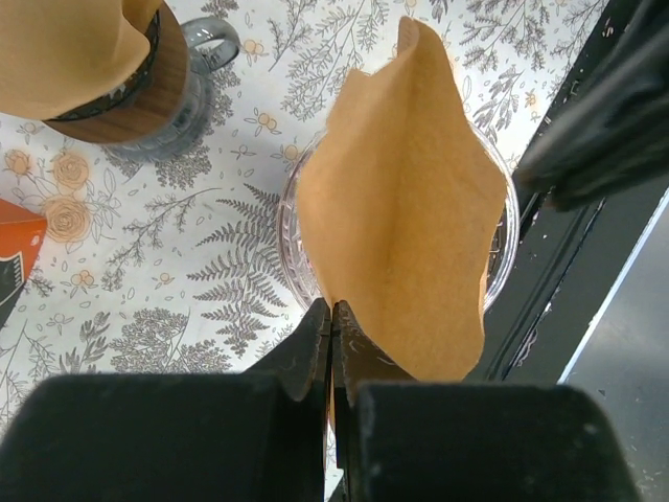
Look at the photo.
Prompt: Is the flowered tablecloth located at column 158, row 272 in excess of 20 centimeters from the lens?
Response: Yes

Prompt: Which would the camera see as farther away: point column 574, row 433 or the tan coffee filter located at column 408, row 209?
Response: tan coffee filter located at column 408, row 209

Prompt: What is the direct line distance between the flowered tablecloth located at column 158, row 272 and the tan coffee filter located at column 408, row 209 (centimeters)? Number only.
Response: 28.1

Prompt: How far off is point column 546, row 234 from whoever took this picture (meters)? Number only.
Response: 0.413

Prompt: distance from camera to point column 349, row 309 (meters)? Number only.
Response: 0.129

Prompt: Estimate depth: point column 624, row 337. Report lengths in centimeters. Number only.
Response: 44.3

